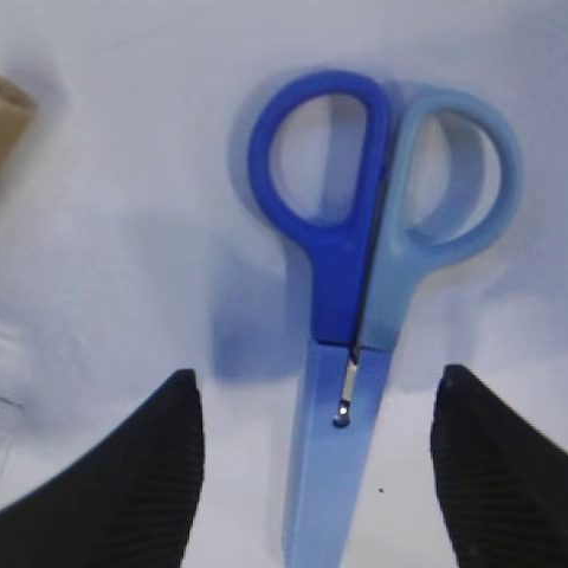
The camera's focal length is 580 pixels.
**Tell me how far the end effector's fingertips are from the blue scissors at (356, 308).**
About 0.7 inches.

